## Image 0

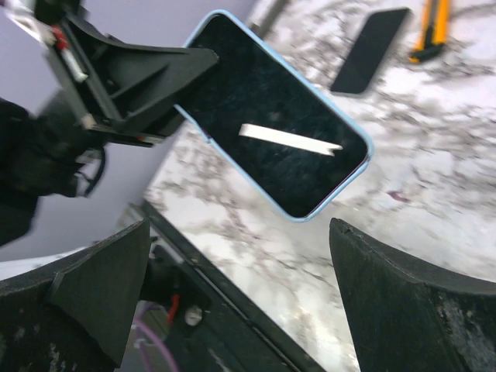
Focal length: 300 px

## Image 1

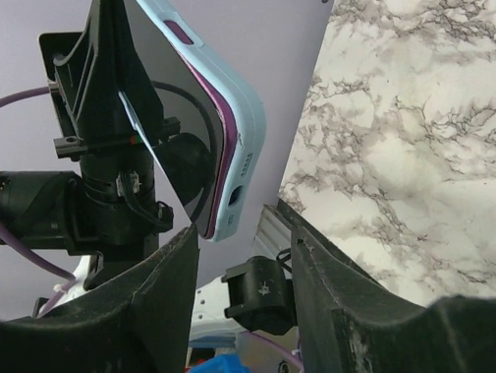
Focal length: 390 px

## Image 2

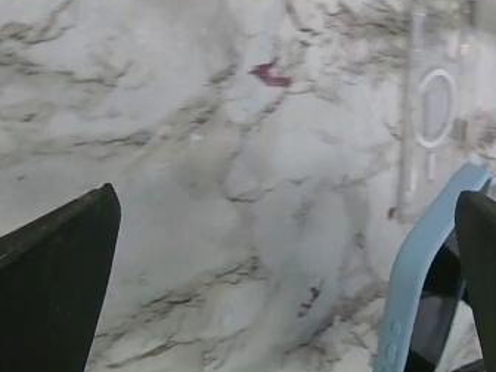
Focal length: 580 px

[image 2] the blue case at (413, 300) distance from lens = 0.198 meters
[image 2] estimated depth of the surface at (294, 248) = 0.315 meters
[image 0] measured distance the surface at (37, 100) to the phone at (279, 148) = 0.573 meters
